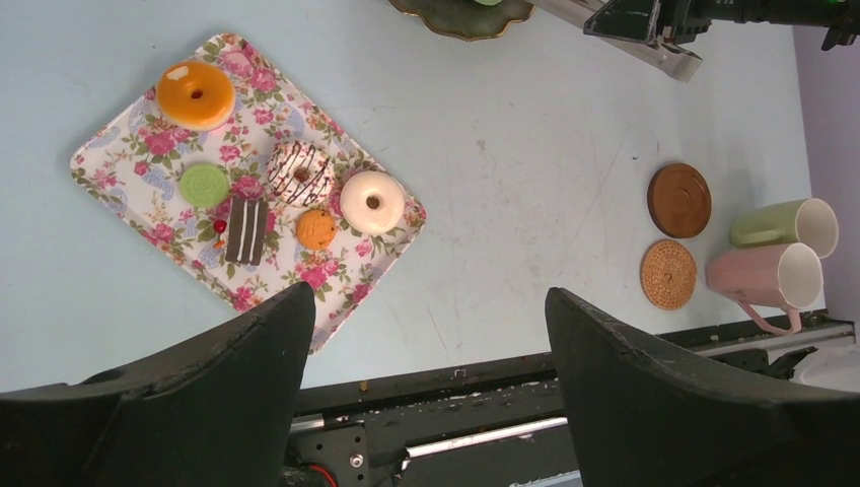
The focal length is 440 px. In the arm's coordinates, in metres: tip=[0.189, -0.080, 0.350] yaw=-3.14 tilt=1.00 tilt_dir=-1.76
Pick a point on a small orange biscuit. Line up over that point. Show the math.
Small orange biscuit: at (315, 228)
Going straight down, the gripper lands at: (339, 286)
Offset right in the picture ~ -0.027 m
Offset up in the picture ~ 0.061 m
Picture right, in the arm's axes = (cos(yaw), sin(yaw)) = (cos(-3.14), sin(-3.14)) = (-1.000, -0.002)
Picture up, in the arm's axes = (-sin(yaw), cos(yaw)) = (0.002, -1.000)
Move = offset right * picture right + offset up * picture up = -0.027 * (-1.000, -0.002) + 0.061 * (0.002, -1.000) = (0.027, -0.061) m
Goal = tip + move = (0.189, -0.080) + (0.027, -0.061) = (0.216, -0.141) m
Length of the move = sqrt(0.027**2 + (-0.061)**2) = 0.067 m
Lined up to begin with (within 0.02 m)? 0.067 >= 0.02, so no
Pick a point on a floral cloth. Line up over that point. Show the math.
Floral cloth: at (132, 163)
Going straight down, the gripper lands at: (339, 286)
Offset right in the picture ~ -0.204 m
Offset up in the picture ~ 0.120 m
Picture right, in the arm's axes = (cos(yaw), sin(yaw)) = (cos(-3.14), sin(-3.14)) = (-1.000, -0.002)
Picture up, in the arm's axes = (-sin(yaw), cos(yaw)) = (0.002, -1.000)
Move = offset right * picture right + offset up * picture up = -0.204 * (-1.000, -0.002) + 0.120 * (0.002, -1.000) = (0.204, -0.120) m
Goal = tip + move = (0.189, -0.080) + (0.204, -0.120) = (0.393, -0.200) m
Length of the move = sqrt(0.204**2 + (-0.120)**2) = 0.237 m
Lined up to begin with (within 0.02 m)? 0.237 >= 0.02, so no
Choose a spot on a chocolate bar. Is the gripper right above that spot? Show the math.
Chocolate bar: at (245, 229)
Going straight down, the gripper lands at: (339, 286)
Offset right in the picture ~ -0.095 m
Offset up in the picture ~ 0.056 m
Picture right, in the arm's axes = (cos(yaw), sin(yaw)) = (cos(-3.14), sin(-3.14)) = (-1.000, -0.002)
Picture up, in the arm's axes = (-sin(yaw), cos(yaw)) = (0.002, -1.000)
Move = offset right * picture right + offset up * picture up = -0.095 * (-1.000, -0.002) + 0.056 * (0.002, -1.000) = (0.095, -0.056) m
Goal = tip + move = (0.189, -0.080) + (0.095, -0.056) = (0.284, -0.136) m
Length of the move = sqrt(0.095**2 + (-0.056)**2) = 0.110 m
Lined up (within 0.02 m)? 0.110 >= 0.02, so no
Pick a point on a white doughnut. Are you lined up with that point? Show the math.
White doughnut: at (371, 201)
Going straight down, the gripper lands at: (339, 286)
Offset right in the picture ~ 0.032 m
Offset up in the picture ~ 0.093 m
Picture right, in the arm's axes = (cos(yaw), sin(yaw)) = (cos(-3.14), sin(-3.14)) = (-1.000, -0.002)
Picture up, in the arm's axes = (-sin(yaw), cos(yaw)) = (0.002, -1.000)
Move = offset right * picture right + offset up * picture up = 0.032 * (-1.000, -0.002) + 0.093 * (0.002, -1.000) = (-0.032, -0.093) m
Goal = tip + move = (0.189, -0.080) + (-0.032, -0.093) = (0.157, -0.173) m
Length of the move = sqrt((-0.032)**2 + (-0.093)**2) = 0.098 m
Lined up (within 0.02 m)? 0.098 >= 0.02, so no
